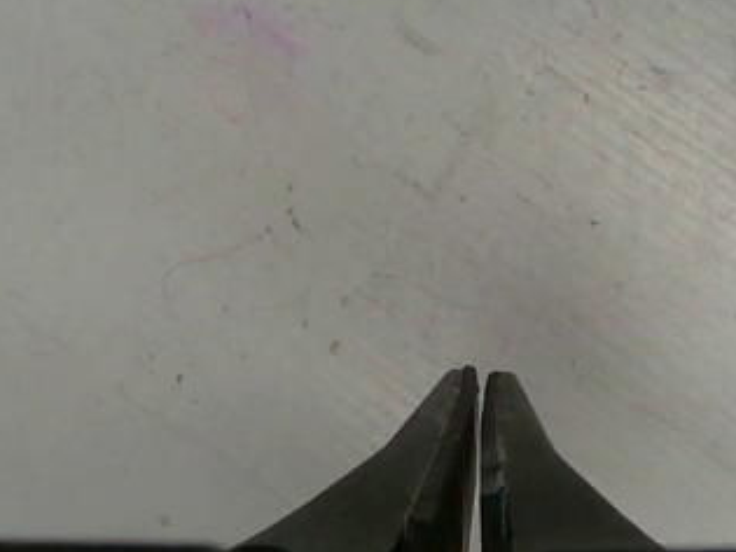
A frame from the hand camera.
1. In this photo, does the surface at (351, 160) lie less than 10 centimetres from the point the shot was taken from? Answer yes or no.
No
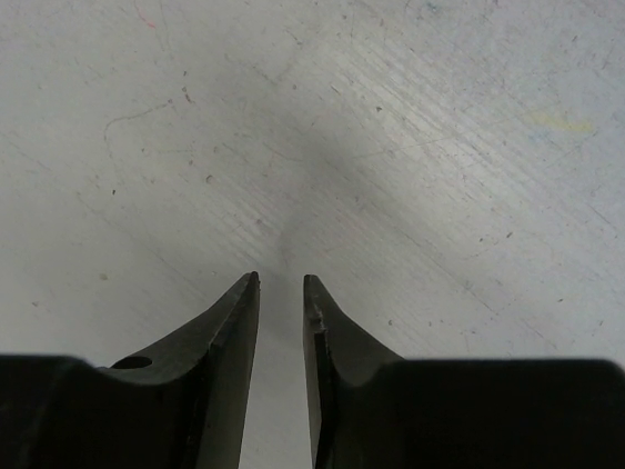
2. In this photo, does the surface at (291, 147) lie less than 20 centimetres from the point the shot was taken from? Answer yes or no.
Yes
